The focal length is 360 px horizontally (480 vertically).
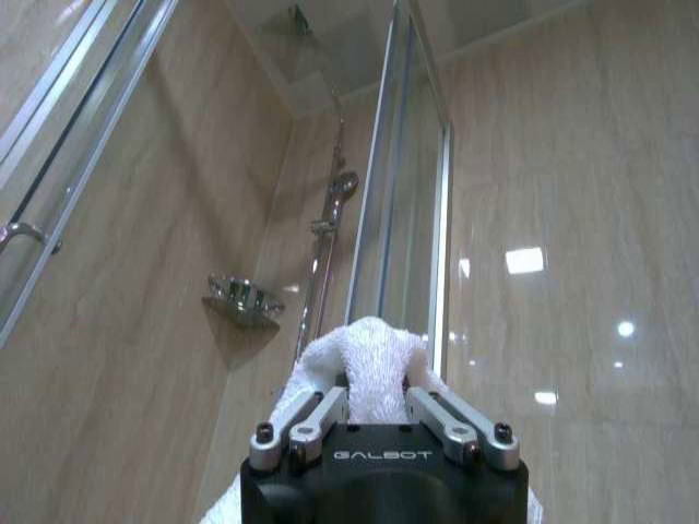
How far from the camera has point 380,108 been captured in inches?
35.77

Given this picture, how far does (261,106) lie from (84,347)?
1092 millimetres

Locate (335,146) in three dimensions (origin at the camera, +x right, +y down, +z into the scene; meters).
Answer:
(-0.090, -0.415, 1.680)

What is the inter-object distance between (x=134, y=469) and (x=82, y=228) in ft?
1.906

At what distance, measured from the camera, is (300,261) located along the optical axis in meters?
1.526

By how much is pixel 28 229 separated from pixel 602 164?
4.591 feet

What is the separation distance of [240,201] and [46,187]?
0.984 metres

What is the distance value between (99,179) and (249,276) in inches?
25.27

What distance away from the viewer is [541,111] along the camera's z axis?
125.3 cm

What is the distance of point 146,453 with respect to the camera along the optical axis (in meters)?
1.153

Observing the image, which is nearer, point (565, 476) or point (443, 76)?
point (565, 476)

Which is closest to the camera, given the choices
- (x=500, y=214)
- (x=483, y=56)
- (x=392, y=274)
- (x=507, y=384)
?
(x=392, y=274)

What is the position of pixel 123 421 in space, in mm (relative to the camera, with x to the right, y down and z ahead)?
(-720, 369, 1101)

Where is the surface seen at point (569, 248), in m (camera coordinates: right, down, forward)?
(0.633, -0.035, 1.050)

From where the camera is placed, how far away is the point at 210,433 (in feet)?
4.475

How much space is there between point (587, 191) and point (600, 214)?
7.1 centimetres

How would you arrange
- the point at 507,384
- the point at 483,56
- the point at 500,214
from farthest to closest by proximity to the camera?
the point at 483,56, the point at 500,214, the point at 507,384

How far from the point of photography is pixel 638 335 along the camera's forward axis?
89.5 cm

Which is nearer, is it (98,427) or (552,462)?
(552,462)

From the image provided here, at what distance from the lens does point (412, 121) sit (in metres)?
1.117

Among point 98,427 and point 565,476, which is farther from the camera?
point 98,427

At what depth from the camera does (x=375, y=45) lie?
5.252 ft

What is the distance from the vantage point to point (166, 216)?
1275 millimetres
